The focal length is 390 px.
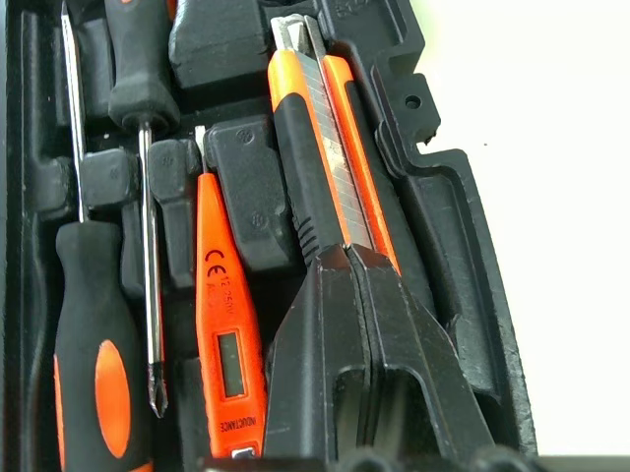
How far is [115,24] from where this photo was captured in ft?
0.456

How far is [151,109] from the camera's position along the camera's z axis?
13.0 cm

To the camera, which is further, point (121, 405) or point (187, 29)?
point (187, 29)

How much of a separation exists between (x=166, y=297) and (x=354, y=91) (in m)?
0.090

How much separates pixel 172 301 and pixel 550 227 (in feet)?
0.419

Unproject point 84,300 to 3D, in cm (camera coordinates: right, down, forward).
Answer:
(-6.8, 1.9, 11.3)

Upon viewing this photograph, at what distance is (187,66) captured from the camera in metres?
0.136

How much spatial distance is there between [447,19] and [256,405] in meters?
0.162

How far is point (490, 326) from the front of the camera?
10.2 centimetres

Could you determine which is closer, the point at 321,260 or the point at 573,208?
the point at 321,260

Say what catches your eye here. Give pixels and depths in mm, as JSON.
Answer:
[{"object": "tester screwdriver", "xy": [223, 325], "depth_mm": 109}, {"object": "utility knife", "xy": [317, 147], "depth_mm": 115}]

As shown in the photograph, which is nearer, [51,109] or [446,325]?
[446,325]

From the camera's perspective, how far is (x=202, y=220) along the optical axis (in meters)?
0.120

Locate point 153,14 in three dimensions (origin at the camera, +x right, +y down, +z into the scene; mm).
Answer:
(-59, -81, 139)

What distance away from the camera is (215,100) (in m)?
0.145

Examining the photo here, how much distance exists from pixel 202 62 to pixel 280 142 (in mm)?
45

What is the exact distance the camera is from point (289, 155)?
11.8 centimetres

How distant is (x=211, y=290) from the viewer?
11.2 centimetres
